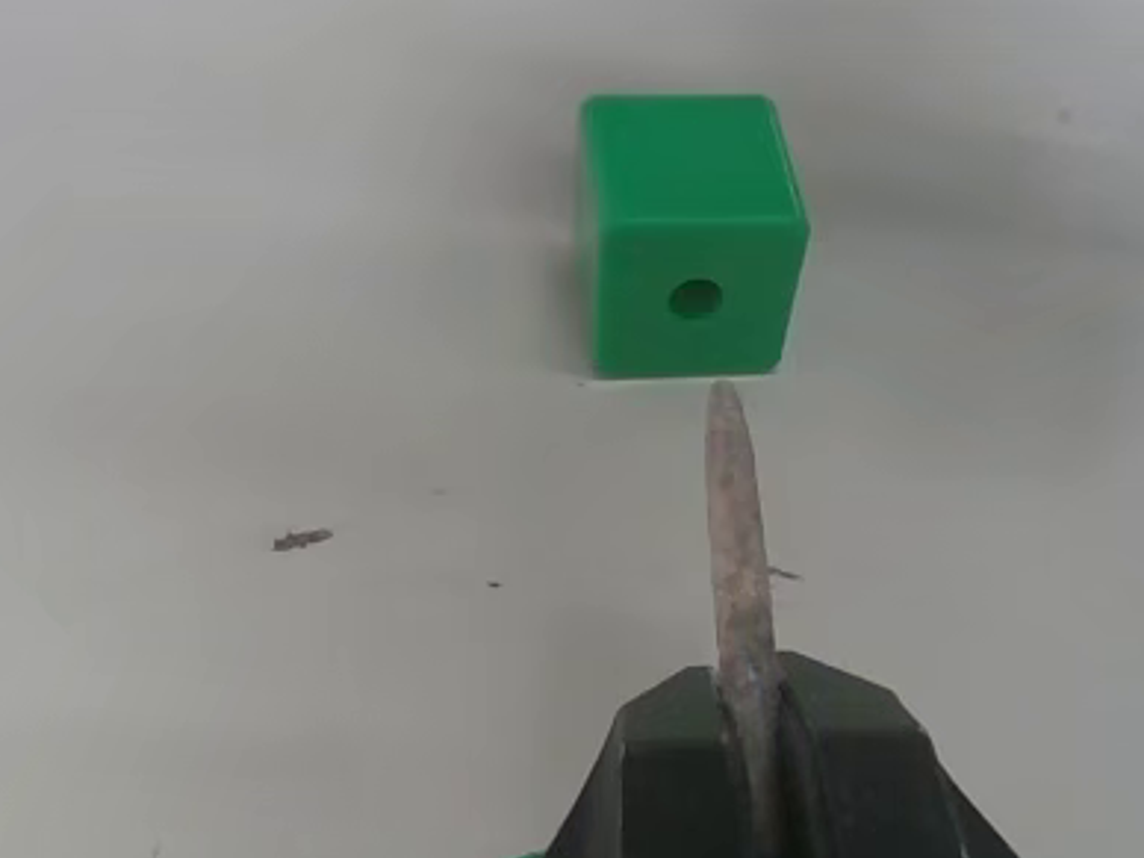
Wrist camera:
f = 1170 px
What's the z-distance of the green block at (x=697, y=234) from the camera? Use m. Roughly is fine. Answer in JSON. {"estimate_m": 0.15}
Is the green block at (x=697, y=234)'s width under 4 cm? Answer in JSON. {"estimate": true}
